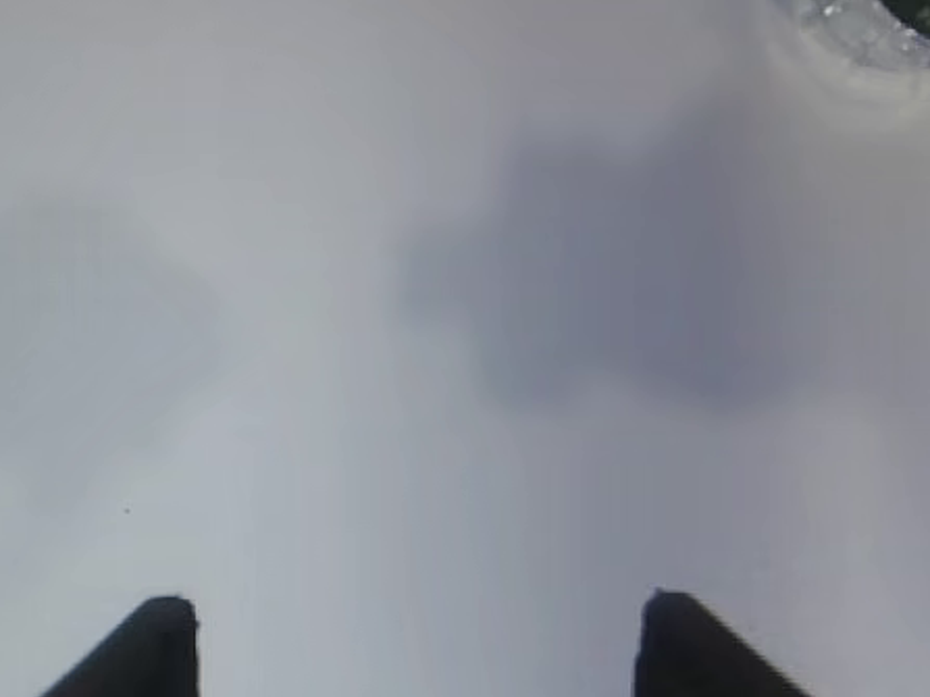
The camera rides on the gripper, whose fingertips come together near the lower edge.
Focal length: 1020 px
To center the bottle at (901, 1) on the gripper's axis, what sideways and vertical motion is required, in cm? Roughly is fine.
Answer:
11cm right, 7cm up.
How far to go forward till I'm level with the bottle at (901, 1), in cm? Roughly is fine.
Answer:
About 14cm.
